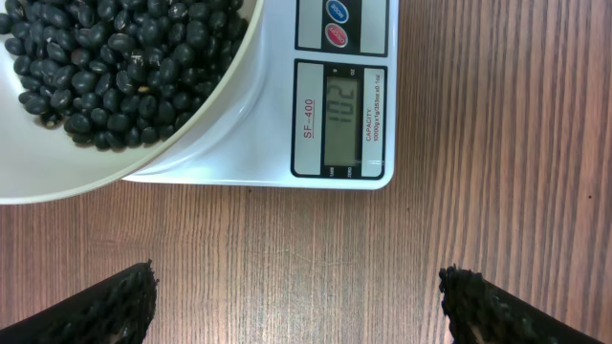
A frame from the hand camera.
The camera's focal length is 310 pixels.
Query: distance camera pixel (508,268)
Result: Approx. 20.0 centimetres.
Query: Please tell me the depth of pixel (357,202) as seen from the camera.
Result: Approx. 19.9 centimetres.
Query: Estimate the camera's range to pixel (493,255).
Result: Approx. 20.0 centimetres.
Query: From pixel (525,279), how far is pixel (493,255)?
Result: Approx. 2.6 centimetres.
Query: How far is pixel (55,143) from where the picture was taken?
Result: Approx. 14.8 centimetres.
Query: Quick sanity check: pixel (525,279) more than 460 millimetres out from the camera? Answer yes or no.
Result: No.
